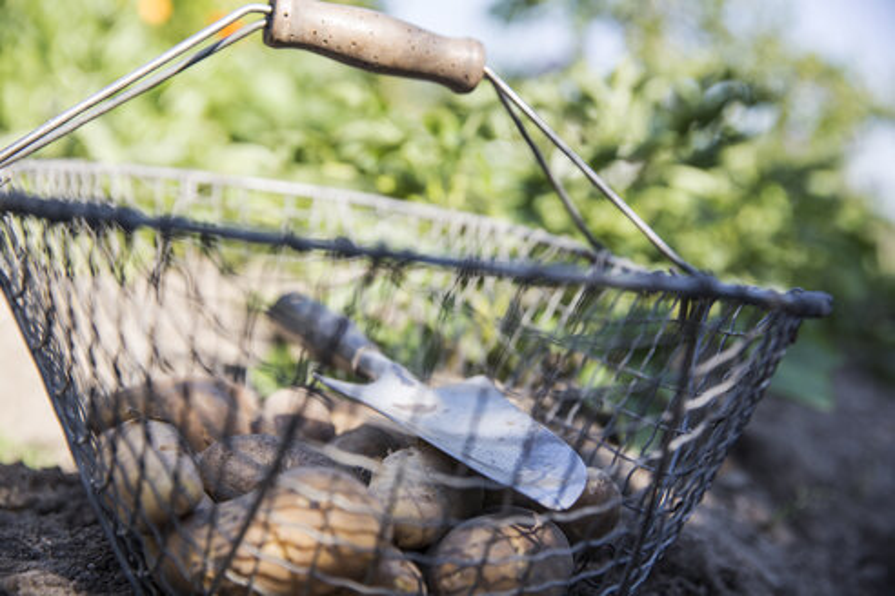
Q1. The potato at pixel [182, 407], length end to end?
A1. 3.3 inches

Q2. What's the depth of the garden trowel at pixel [442, 409] in this frame?
A2. 19.9 inches

Q3. Which one is more distant from the lens: the wooden trowel handle at pixel [328, 335] or the potato at pixel [182, 407]?
A3. the wooden trowel handle

Q4. For my lab report, what is the width of the wooden trowel handle at pixel [328, 335]?
A4. 1.2 inches

Q5. What distance is there between the wooden trowel handle at pixel [328, 335] and the garden trowel at pixel [442, 409]?
A5. 5.2 inches

